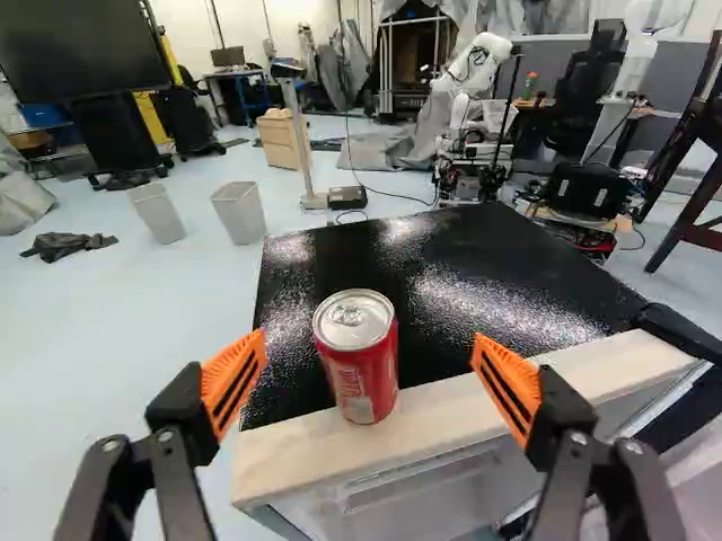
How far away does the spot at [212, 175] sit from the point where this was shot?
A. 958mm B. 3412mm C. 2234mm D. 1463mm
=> B
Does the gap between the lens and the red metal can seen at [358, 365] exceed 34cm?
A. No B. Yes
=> A
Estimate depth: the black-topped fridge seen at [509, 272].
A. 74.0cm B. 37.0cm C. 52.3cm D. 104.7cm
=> B
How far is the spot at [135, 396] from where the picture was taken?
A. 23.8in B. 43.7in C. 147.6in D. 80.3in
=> B
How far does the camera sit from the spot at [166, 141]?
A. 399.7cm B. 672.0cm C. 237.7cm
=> A
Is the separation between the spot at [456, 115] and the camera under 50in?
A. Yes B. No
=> B
